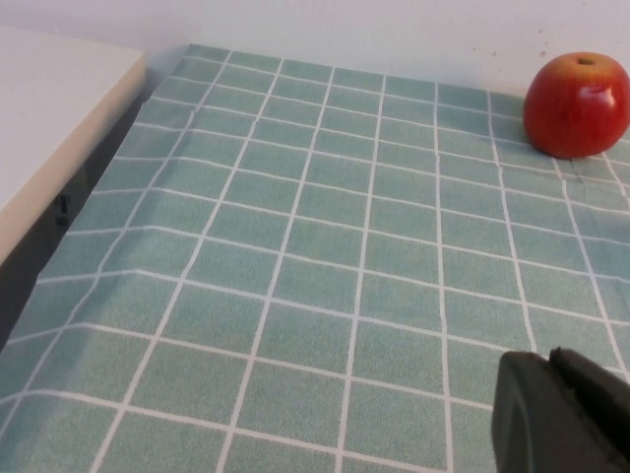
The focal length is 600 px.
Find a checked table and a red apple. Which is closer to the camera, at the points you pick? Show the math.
Checked table: pixel (296, 256), depth ~ 38.0 cm
Red apple: pixel (576, 104), depth ~ 48.5 cm
Compare the depths: 38.0 < 48.5
Closer: checked table
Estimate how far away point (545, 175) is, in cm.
49.8
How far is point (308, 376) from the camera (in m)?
0.309
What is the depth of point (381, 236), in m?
0.408
